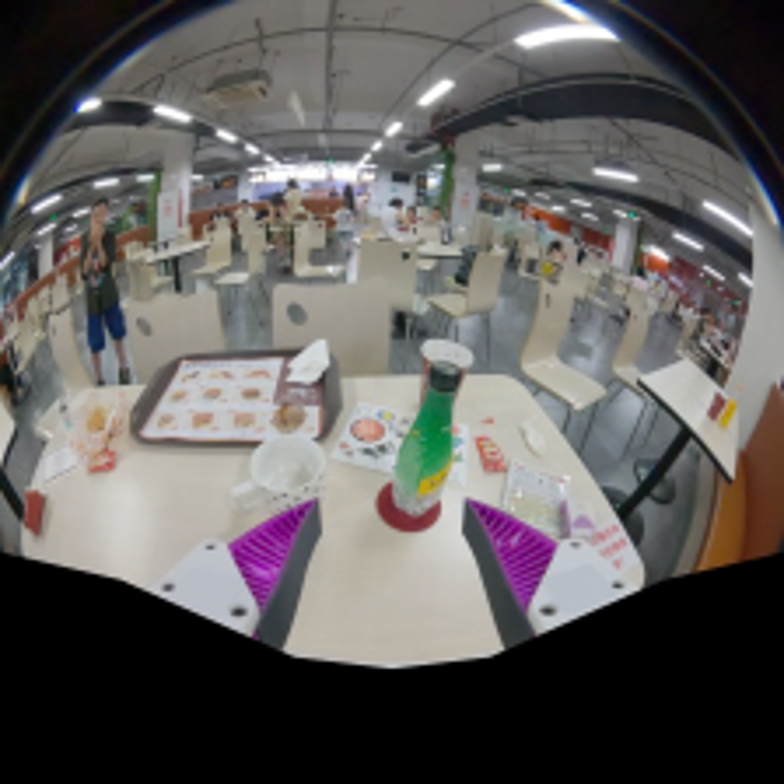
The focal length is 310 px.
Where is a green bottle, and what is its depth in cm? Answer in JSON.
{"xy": [421, 467], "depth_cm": 29.5}
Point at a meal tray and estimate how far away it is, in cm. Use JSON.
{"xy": [327, 386], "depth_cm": 55.5}
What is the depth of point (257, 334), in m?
2.463
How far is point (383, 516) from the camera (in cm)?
37.9
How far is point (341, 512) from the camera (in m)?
0.378
